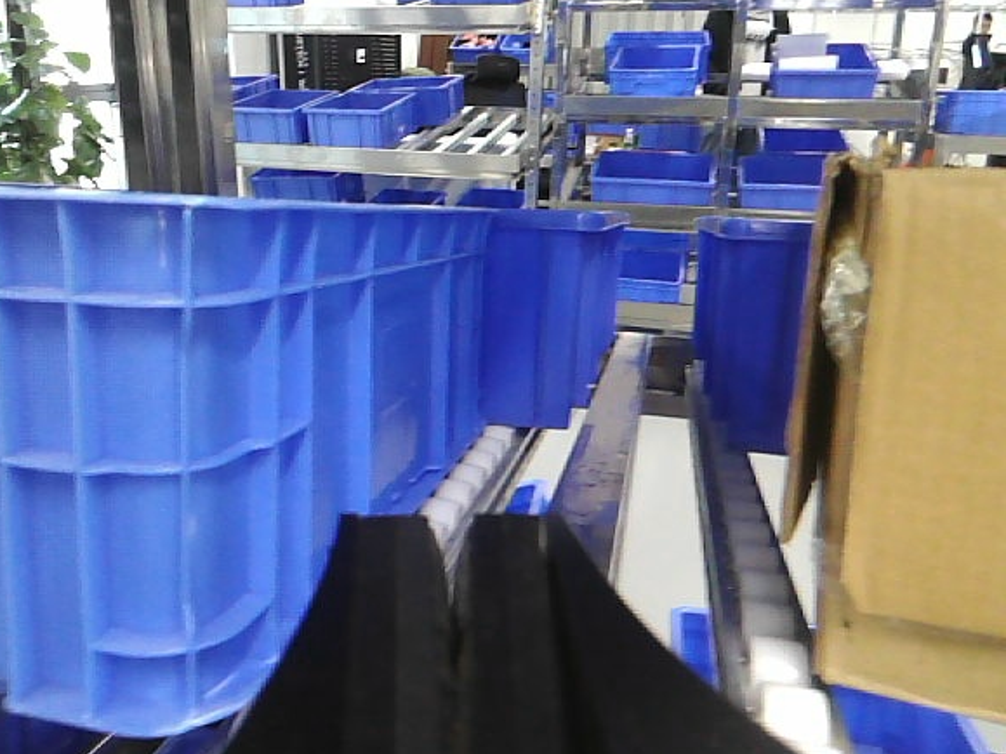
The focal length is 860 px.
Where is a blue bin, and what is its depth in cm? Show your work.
Pixel: (753, 259)
Edges: (742, 449), (755, 220)
Apparent size = √((755 − 742)² + (449 − 220)²) = 229 px
Actual size ≈ 17.0 cm
Depth = focal length × actual size / apparent size = 860 × 17.0 / 229 = 63.8 cm
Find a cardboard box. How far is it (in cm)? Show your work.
Pixel: (895, 423)
Edges: (893, 169), (893, 694)
Apparent size = 694 − 169 = 525 px
Actual size ≈ 19.4 cm
Depth = focal length × actual size / apparent size = 860 × 19.4 / 525 = 31.8 cm
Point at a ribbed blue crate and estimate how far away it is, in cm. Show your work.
Pixel: (355, 119)
Edges: (308, 119), (414, 119)
Apparent size = 414 − 308 = 106 px
Actual size ≈ 36.3 cm
Depth = focal length × actual size / apparent size = 860 × 36.3 / 106 = 294.5 cm
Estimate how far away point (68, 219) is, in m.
0.240
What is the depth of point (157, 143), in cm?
95.4
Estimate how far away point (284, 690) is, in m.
0.079
